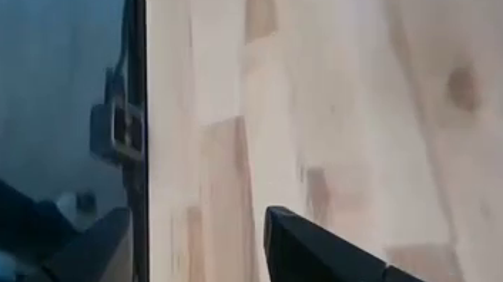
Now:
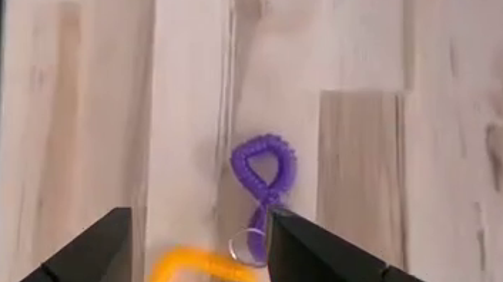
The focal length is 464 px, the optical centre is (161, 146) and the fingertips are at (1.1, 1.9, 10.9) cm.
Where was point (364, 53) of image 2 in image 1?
[413, 218]
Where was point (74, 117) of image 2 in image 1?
out of view
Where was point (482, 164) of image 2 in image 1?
out of view
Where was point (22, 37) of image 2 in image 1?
[162, 235]
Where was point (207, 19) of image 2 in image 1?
[291, 206]
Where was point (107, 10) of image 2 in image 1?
[219, 209]
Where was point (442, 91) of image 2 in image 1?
[484, 241]
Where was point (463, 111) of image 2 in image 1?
out of view
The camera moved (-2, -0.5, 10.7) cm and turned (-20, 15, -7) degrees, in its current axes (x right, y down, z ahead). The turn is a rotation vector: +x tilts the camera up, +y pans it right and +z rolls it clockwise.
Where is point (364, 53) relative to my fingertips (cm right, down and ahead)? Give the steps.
Same point in image 1: (413, 218)
Lens distortion: small
Without the rotation = (413, 218) rotated by (20, -15, 7) degrees = (272, 75)
Parallax in x = 272 - 364 = -92 px
Pixels from centre = 272 - 161 = 111 px
Depth = (focal length · move right - pixels from centre · move ahead) / parallax = (464 · (-2) - 111 · 10.7) / (-92) = (-928 - 1187.7) / (-92) = -2115.7 / (-92) = 23.0 cm
Right of the camera = (x - centre x) · depth / focal length = (364 - 161) · 23.0 / 464 = 10.1 cm
Down from the camera = (y - centre y) · depth / focal length = (53 - 146) · 23.0 / 464 = -4.6 cm
From the fingertips = (right, down, depth) - fingertips = (10.1, -4.6, 23.0) - (1.1, 1.9, 10.9) = (9.0, -6.5, 12.1) cm
Between the fingers? no
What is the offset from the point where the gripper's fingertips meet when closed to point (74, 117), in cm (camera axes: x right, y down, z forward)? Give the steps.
Same point in image 1: out of view, so can't triangulate
Depth ≈ 26.5 cm
Right of the camera = (x - centre x) · depth / focal length = (74 - 161) · 26.5 / 464 = -5.0 cm
Down from the camera = (y - centre y) · depth / focal length = (117 - 146) · 26.5 / 464 = -1.7 cm
From the fingertips = (right, down, depth) - fingertips = (-5.0, -1.7, 26.5) - (1.1, 1.9, 10.9) = (-6.1, -3.6, 15.6) cm
Between the fingers? no
